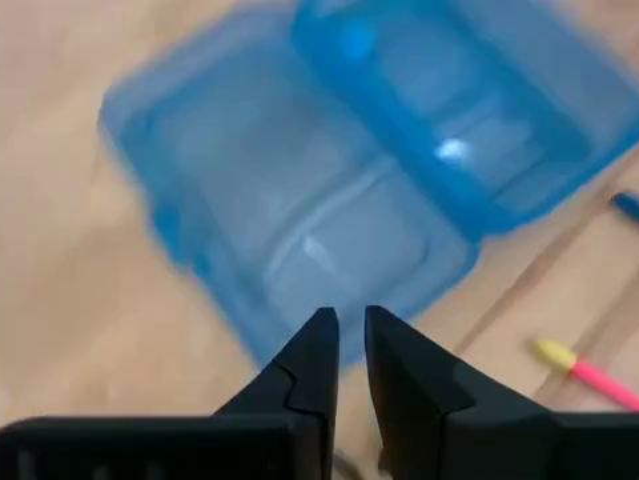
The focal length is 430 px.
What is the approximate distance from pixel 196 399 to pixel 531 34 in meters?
0.334

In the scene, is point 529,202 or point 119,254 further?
point 529,202

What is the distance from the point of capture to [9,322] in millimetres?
223

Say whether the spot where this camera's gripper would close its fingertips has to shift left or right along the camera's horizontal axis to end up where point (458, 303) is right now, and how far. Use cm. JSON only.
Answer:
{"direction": "right", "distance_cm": 7.4}

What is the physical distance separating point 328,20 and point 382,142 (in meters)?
0.101

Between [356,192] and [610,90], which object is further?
[610,90]

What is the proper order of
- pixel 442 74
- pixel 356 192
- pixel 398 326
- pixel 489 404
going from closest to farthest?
1. pixel 489 404
2. pixel 398 326
3. pixel 356 192
4. pixel 442 74

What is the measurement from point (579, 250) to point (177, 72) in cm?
28.0

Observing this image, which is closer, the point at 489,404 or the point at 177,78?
the point at 489,404

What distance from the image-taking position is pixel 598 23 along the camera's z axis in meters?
0.330

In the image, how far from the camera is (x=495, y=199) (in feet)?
0.904

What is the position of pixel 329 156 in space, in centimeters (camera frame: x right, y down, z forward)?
(0.6, -5.2, 27.2)

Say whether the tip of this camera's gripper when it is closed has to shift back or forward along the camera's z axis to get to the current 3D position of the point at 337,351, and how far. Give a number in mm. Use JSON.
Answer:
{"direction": "back", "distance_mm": 27}

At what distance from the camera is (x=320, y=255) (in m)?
0.253

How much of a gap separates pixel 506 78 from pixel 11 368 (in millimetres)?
353

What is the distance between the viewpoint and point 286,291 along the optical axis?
24.4 cm

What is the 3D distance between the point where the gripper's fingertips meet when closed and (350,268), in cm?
14.3

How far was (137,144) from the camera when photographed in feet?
0.856

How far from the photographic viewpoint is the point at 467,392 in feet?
0.211

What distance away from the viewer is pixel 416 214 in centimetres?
26.7

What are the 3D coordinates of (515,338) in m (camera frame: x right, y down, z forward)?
(0.113, 0.056, 0.250)

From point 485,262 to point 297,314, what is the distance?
0.385 ft

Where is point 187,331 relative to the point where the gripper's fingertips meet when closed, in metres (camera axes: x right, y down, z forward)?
(-0.079, 0.029, 0.122)

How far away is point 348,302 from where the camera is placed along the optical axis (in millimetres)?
246

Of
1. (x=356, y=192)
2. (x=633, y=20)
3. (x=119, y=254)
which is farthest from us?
(x=633, y=20)

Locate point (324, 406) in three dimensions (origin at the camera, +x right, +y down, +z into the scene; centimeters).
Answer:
(0.1, 2.4, 6.2)

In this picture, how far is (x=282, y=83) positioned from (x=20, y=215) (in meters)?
0.178
